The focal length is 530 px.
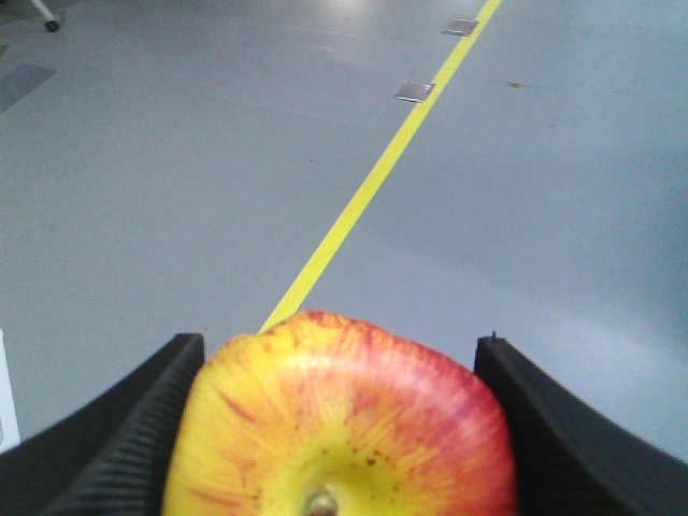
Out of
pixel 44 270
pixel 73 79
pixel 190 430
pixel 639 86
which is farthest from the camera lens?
pixel 73 79

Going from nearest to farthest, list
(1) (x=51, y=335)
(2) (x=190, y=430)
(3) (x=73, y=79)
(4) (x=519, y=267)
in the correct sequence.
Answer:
(2) (x=190, y=430) < (4) (x=519, y=267) < (1) (x=51, y=335) < (3) (x=73, y=79)

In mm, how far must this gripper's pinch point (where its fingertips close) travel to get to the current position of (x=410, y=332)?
1167

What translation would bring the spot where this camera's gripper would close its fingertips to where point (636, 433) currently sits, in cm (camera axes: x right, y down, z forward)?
(55.6, 34.0, 89.9)

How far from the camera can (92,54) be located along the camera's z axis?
8.138 ft

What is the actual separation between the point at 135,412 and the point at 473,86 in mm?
1939

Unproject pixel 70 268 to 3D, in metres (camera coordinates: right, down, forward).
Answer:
(-0.804, 0.084, 1.574)

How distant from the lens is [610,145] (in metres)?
1.490

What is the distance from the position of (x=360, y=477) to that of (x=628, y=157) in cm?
157.4

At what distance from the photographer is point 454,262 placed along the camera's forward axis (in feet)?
4.069

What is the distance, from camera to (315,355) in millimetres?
100

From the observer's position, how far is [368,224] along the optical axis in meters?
1.518

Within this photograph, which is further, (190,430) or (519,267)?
(519,267)

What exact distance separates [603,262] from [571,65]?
2.885 feet

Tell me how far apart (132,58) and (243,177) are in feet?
3.563

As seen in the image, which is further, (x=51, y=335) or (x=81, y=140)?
(x=81, y=140)

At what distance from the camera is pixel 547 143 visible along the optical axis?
1.505 m

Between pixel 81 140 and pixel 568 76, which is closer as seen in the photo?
pixel 568 76

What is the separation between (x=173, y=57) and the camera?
2.343m

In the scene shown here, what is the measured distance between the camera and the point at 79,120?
210.7 centimetres

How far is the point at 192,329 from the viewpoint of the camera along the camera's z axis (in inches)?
53.83

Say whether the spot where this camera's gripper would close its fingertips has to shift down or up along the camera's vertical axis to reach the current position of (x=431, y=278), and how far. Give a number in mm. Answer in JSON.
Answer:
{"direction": "down", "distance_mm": 60}

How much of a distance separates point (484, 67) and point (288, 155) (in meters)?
0.792

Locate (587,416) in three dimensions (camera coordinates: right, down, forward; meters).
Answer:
(0.040, 0.029, 0.089)

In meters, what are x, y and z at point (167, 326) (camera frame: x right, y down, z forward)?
(-0.460, 0.225, 1.387)

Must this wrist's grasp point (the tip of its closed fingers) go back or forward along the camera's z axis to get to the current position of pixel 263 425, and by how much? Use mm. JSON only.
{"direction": "back", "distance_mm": 31}

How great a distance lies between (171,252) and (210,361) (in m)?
1.544
